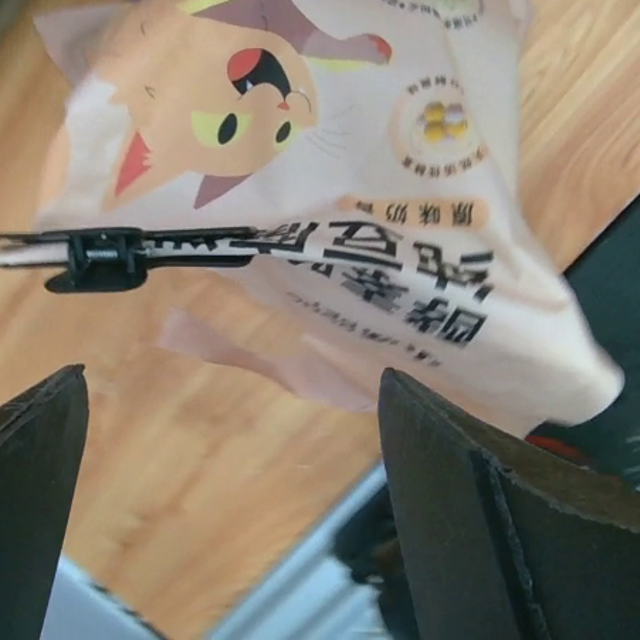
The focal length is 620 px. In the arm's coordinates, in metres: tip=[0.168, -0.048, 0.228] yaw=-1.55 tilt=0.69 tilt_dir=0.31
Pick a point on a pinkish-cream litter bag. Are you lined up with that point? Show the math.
Pinkish-cream litter bag: at (294, 100)
Where the gripper would land if it went straight down: (286, 295)
Gap right in the image ≈ -0.002 m
Gap up in the image ≈ 0.075 m
Image right, in the arm's axes = (cos(yaw), sin(yaw)) = (cos(-1.55), sin(-1.55)) = (0.021, -1.000)
Image up, in the arm's axes = (-sin(yaw), cos(yaw)) = (1.000, 0.021)
Move = gap right × image right + gap up × image up = -0.002 × (0.021, -1.000) + 0.075 × (1.000, 0.021) = (0.075, 0.004) m
New position = tip + move = (0.168, -0.048) + (0.075, 0.004) = (0.243, -0.044) m
Distance to move = √(0.075² + 0.004²) = 0.075 m
Lined up (within 0.02 m)? 0.075 ≥ 0.02, so no
